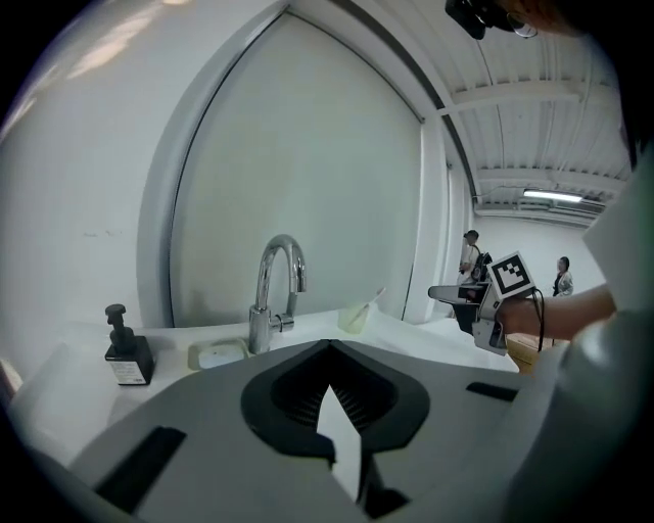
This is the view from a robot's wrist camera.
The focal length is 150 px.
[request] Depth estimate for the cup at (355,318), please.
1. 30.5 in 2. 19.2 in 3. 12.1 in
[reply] 2.
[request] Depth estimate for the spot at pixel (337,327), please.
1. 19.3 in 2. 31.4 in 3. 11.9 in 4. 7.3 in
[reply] 1.
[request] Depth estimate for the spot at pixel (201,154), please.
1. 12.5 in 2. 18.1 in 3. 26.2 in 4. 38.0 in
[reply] 1.
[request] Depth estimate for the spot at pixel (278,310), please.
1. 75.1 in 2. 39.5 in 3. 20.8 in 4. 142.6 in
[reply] 3.
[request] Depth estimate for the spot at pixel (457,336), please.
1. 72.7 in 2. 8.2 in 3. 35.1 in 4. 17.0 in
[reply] 3.
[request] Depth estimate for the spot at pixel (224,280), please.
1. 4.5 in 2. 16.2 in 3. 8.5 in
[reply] 2.
